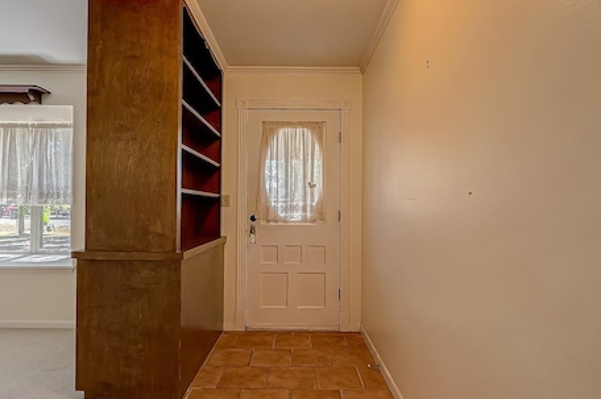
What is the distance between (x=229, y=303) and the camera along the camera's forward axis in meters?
3.48

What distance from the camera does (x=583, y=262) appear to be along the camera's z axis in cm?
76

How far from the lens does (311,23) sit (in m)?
2.64

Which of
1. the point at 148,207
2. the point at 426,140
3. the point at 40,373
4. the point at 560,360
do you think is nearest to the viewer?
the point at 560,360

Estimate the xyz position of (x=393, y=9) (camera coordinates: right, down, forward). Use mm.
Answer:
(598, -1214, 2318)

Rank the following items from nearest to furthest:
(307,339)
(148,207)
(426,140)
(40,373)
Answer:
(426,140) → (148,207) → (40,373) → (307,339)

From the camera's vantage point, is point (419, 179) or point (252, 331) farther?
point (252, 331)

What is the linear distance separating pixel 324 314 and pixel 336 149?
158 centimetres

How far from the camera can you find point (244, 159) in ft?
11.4

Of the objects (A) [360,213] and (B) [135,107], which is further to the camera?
(A) [360,213]

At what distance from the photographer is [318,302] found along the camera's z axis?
11.4 feet

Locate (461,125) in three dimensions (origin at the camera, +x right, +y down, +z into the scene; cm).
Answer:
(61, -28, 135)

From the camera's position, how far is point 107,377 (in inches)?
85.7

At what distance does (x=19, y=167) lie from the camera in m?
3.88

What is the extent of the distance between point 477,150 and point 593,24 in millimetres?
522

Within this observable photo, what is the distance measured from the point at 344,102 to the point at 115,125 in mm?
2056

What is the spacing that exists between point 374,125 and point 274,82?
3.83 ft

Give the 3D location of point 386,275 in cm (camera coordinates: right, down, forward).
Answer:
(59, 52, 246)

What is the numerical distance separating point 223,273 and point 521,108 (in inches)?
117

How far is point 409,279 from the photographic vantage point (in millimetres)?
1943

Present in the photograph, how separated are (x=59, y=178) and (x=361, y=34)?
10.9 ft

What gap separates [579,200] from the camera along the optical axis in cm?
77

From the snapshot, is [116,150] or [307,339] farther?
[307,339]
